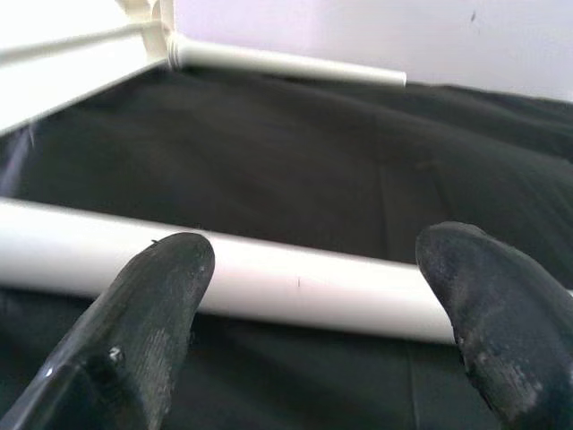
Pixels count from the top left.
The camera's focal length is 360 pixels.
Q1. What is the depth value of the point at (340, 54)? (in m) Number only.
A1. 0.565

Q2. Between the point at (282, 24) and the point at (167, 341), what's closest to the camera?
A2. point at (167, 341)

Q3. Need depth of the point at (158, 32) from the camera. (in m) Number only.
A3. 0.513

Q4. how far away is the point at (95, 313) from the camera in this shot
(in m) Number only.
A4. 0.063

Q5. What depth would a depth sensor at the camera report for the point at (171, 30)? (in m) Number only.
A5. 0.534

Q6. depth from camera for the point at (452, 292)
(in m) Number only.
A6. 0.082

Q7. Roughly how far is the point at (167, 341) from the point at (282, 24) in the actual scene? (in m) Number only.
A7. 0.572

